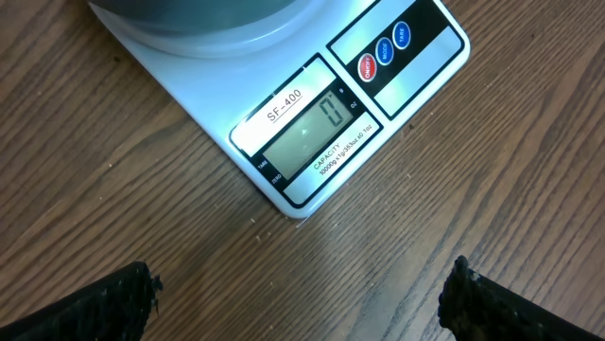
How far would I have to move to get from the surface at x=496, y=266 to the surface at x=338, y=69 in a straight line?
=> Just about 0.153 metres.
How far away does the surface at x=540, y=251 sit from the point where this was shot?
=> Roughly 0.191 metres from the viewpoint.
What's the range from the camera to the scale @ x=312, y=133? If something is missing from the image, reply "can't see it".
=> Its depth is about 0.166 metres.
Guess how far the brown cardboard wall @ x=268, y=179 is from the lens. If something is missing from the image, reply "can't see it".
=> can't see it
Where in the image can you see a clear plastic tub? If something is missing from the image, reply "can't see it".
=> can't see it
